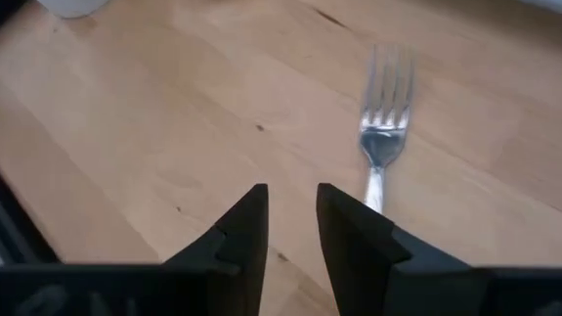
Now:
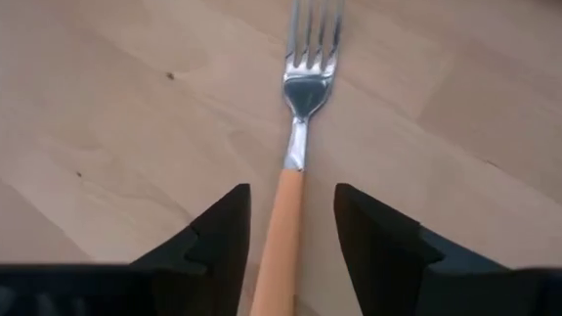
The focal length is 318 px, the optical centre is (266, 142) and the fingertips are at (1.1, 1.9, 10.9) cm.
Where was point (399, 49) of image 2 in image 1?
[467, 109]
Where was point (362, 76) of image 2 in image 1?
[433, 132]
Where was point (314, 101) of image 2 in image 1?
[388, 152]
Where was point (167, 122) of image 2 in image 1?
[256, 167]
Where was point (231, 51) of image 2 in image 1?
[313, 108]
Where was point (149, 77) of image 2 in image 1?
[240, 128]
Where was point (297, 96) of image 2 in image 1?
[373, 147]
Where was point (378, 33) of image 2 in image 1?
[447, 95]
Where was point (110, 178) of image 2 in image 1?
[205, 213]
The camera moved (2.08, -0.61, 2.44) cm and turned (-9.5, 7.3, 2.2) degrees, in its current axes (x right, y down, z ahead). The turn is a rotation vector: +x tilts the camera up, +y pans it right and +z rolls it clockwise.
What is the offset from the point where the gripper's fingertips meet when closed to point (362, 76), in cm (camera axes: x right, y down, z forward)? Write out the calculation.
In image 1: (433, 132)
Lens distortion: small
Without the rotation = (433, 132) rotated by (9.5, -7.3, -2.2) degrees = (386, 75)
Shift in x = 386 - 362 = 24 px
Pixels from centre = 386 - 266 = 120 px
Depth = (focal length * move right - pixels from centre * move ahead) / shift = (318 * 2.08 - 120 * 2.44) / 24 = (661.44 - 292.8) / 24 = 368.64 / 24 = 15.4 cm
Right of the camera = (x - centre x) * depth / focal length = (362 - 266) * 15.4 / 318 = 4.6 cm
Down from the camera = (y - centre y) * depth / focal length = (76 - 142) * 15.4 / 318 = -3.2 cm
Offset = (right, down, depth) - fingertips = (4.6, -3.2, 15.4) - (1.1, 1.9, 10.9) = (3.5, -5.1, 4.5) cm
Is that point where the fingertips would close? no
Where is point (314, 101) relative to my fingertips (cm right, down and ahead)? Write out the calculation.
In image 1: (388, 152)
Lens distortion: small
Without the rotation = (388, 152) rotated by (9.5, -7.3, -2.2) degrees = (344, 96)
Shift in x = 344 - 314 = 30 px
Pixels from centre = 344 - 266 = 78 px
Depth = (focal length * move right - pixels from centre * move ahead) / shift = (318 * 2.08 - 78 * 2.44) / 30 = (661.44 - 190.32) / 30 = 471.12 / 30 = 15.7 cm
Right of the camera = (x - centre x) * depth / focal length = (314 - 266) * 15.7 / 318 = 2.4 cm
Down from the camera = (y - centre y) * depth / focal length = (101 - 142) * 15.7 / 318 = -2.0 cm
Offset = (right, down, depth) - fingertips = (2.4, -2.0, 15.7) - (1.1, 1.9, 10.9) = (1.3, -3.9, 4.8) cm
Is that point where the fingertips would close? no
